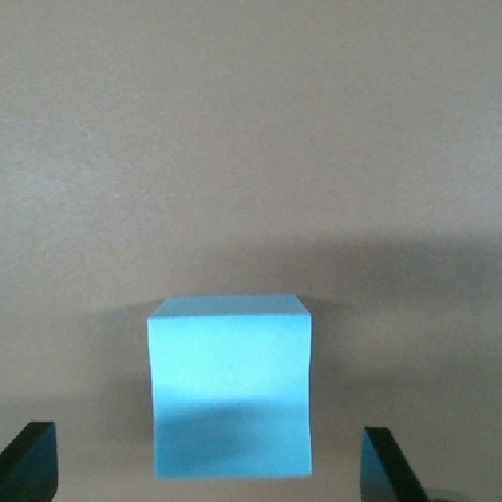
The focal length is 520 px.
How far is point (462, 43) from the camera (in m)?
0.245
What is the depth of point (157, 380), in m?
0.177
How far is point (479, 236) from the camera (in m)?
0.249
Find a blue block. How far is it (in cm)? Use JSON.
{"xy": [232, 387], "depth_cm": 17.7}
